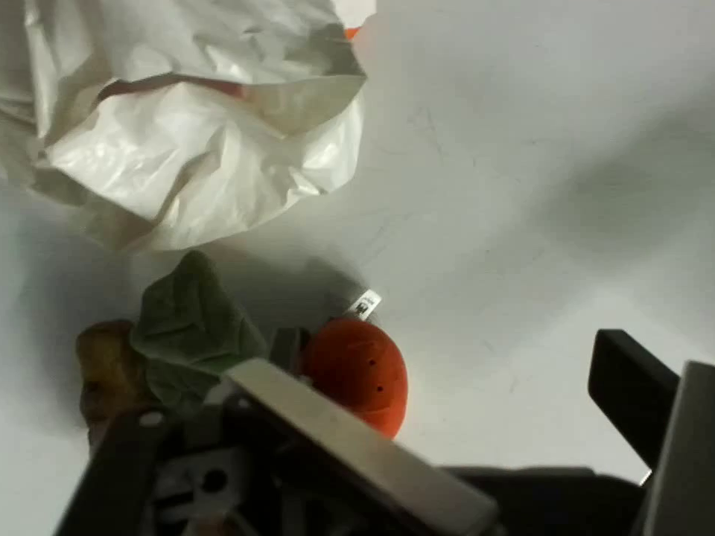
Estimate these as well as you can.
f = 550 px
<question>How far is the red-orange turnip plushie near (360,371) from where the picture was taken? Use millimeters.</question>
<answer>302 mm</answer>
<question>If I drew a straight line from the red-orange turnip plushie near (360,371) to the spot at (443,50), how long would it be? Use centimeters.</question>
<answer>21.9 cm</answer>
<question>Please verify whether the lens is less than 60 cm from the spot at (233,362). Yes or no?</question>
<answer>yes</answer>
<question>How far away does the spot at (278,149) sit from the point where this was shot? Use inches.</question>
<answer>12.6 in</answer>
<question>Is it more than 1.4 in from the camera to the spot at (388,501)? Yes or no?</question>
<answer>yes</answer>
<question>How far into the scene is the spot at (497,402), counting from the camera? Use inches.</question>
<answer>14.8 in</answer>
